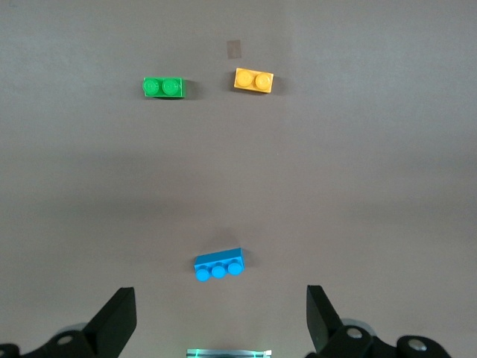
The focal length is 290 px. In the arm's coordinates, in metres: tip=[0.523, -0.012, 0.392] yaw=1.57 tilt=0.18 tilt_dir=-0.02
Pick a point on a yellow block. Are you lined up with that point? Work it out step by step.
Yellow block: at (250, 80)
Going straight down, the gripper lands at: (235, 159)
Offset right in the picture ~ 0.028 m
Offset up in the picture ~ 0.139 m
Picture right, in the arm's axes = (cos(yaw), sin(yaw)) = (cos(1.57), sin(1.57)) = (0.001, 1.000)
Picture up, in the arm's axes = (-sin(yaw), cos(yaw)) = (-1.000, 0.001)
Move = offset right * picture right + offset up * picture up = 0.028 * (0.001, 1.000) + 0.139 * (-1.000, 0.001) = (-0.139, 0.028) m
Goal = tip + move = (0.523, -0.012) + (-0.139, 0.028) = (0.384, 0.016) m
Length of the move = sqrt((-0.139)**2 + 0.028**2) = 0.142 m
Lined up (within 0.02 m)? 0.142 >= 0.02, so no
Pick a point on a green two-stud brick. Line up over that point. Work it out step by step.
Green two-stud brick: at (159, 87)
Going straight down, the gripper lands at: (235, 159)
Offset right in the picture ~ -0.122 m
Offset up in the picture ~ 0.131 m
Picture right, in the arm's axes = (cos(yaw), sin(yaw)) = (cos(1.57), sin(1.57)) = (0.001, 1.000)
Picture up, in the arm's axes = (-sin(yaw), cos(yaw)) = (-1.000, 0.001)
Move = offset right * picture right + offset up * picture up = -0.122 * (0.001, 1.000) + 0.131 * (-1.000, 0.001) = (-0.131, -0.122) m
Goal = tip + move = (0.523, -0.012) + (-0.131, -0.122) = (0.392, -0.134) m
Length of the move = sqrt((-0.131)**2 + (-0.122)**2) = 0.179 m
Lined up before the move (within 0.02 m)? 0.179 >= 0.02, so no
